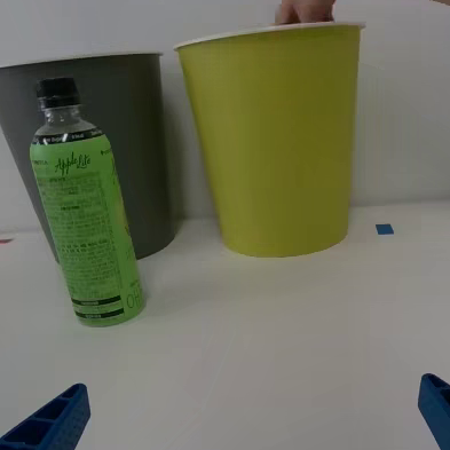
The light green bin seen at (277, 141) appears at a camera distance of 45.0 cm.
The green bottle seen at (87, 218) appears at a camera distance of 35.9 cm.
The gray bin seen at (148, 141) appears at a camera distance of 51.3 cm.
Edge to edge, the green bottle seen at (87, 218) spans 6.3 cm.
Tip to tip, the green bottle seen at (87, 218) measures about 20.5 cm.
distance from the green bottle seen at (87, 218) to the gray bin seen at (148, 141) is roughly 18.6 cm
